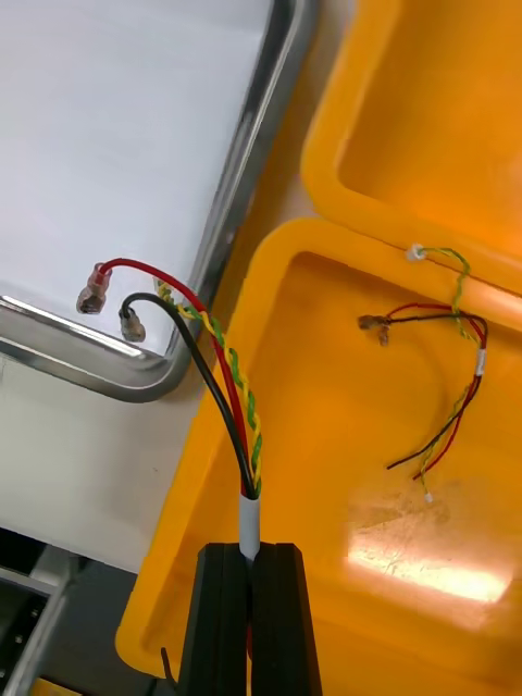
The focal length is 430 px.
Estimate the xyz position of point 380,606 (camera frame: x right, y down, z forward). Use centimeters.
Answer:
(10.0, 20.2, 33.2)

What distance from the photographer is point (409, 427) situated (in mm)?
287

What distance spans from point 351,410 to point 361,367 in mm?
31

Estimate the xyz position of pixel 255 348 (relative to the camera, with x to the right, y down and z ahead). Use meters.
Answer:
(0.002, 0.000, 0.210)

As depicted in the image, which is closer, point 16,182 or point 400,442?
point 16,182

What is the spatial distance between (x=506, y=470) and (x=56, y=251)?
33.2 cm

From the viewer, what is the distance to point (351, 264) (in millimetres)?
196

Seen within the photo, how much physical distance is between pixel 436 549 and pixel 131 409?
0.806 feet

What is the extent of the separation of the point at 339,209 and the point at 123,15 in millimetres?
165

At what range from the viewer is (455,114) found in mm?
232

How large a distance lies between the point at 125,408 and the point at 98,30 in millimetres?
227

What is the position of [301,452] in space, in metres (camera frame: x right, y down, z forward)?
(0.035, 0.073, 0.298)

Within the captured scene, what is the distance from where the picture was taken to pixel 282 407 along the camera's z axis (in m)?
0.289

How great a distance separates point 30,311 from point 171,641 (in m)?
0.242

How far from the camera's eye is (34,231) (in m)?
0.266

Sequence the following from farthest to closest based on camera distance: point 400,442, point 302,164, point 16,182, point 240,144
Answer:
point 400,442 → point 16,182 → point 240,144 → point 302,164

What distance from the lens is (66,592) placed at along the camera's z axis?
0.560m

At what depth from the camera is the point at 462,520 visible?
12.01 inches

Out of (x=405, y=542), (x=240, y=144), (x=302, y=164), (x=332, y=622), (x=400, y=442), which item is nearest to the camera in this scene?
(x=302, y=164)

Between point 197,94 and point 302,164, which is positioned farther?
point 197,94

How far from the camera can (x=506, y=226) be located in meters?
0.246

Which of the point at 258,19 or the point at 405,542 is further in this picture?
the point at 405,542

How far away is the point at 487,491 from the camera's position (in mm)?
297
